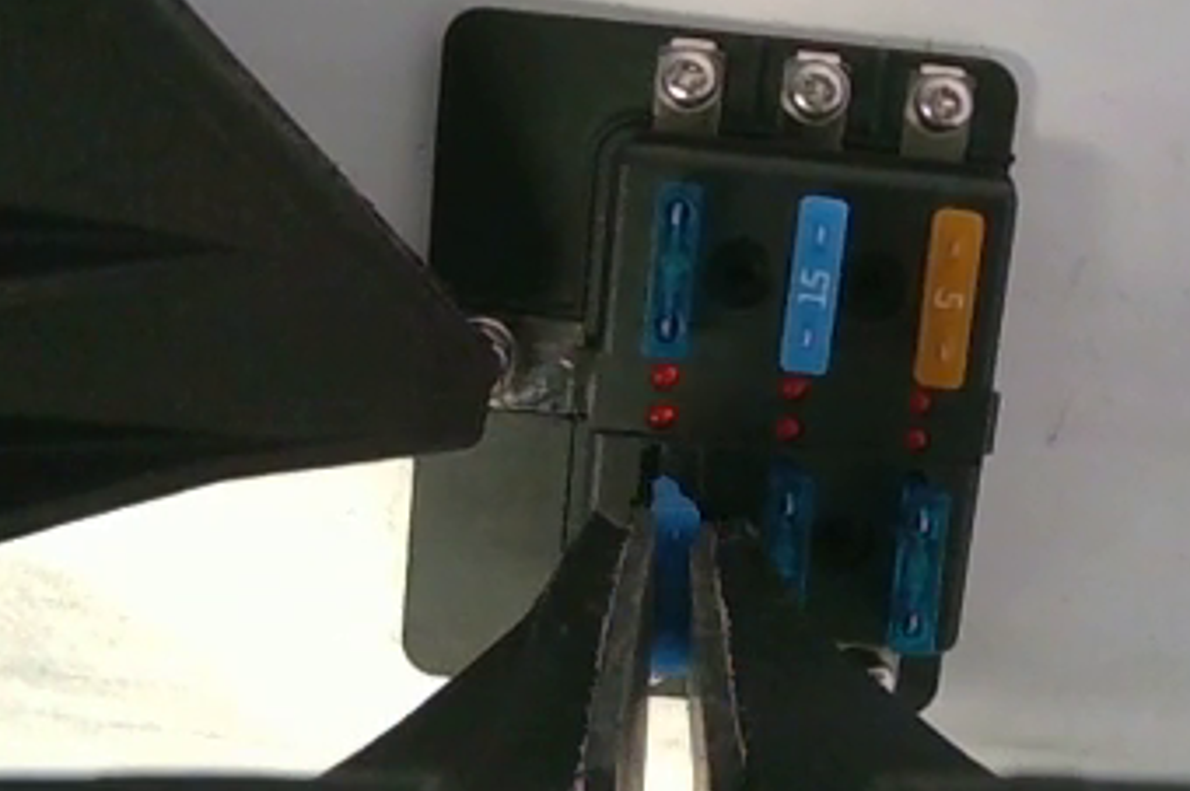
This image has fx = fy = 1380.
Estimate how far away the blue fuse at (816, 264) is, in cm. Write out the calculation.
Physical size ≈ 2.0 cm
Edges: (802, 371), (826, 198)
Size in the image = √((826 - 802)² + (371 - 198)²) = 175 px
Depth = focal length · physical size / size in the image = 1380 · 2.0 / 175 = 15.8 cm
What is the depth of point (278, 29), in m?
0.173
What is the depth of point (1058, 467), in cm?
18.3
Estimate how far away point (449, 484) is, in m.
0.181
